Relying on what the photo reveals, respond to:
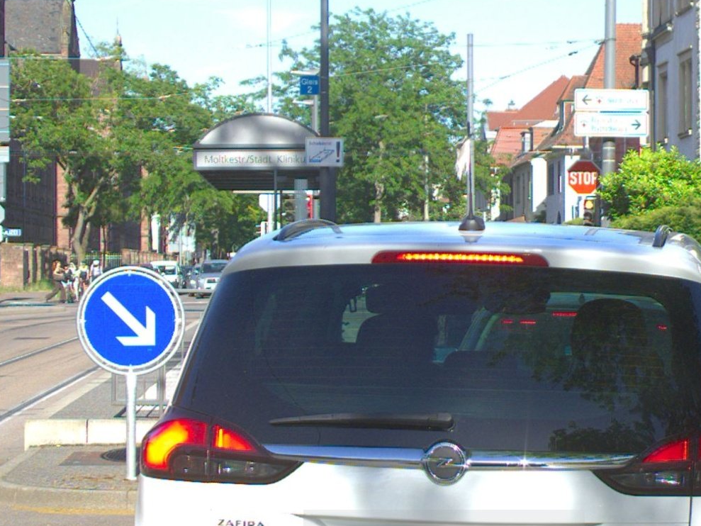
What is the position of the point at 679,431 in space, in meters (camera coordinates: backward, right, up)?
(-5.95, 0.81, -0.41)

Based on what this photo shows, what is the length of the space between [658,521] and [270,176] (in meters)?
29.8

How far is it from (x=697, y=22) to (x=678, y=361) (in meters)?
65.9

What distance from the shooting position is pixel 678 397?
19.6 feet

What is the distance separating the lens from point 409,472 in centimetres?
596

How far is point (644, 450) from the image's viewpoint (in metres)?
6.08

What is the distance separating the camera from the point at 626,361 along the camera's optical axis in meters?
5.95

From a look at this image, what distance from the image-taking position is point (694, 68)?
71171 millimetres

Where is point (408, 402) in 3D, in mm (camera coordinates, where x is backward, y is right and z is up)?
(-5937, 142, -338)

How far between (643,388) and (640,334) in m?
0.15

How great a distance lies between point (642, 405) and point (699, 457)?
236 mm

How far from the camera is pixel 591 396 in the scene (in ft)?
19.6

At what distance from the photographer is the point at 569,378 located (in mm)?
5953

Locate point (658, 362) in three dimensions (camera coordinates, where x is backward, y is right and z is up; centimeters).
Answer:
(-612, 78, -25)

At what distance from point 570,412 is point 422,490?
0.41m

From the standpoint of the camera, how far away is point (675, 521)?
232 inches

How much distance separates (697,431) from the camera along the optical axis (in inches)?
234
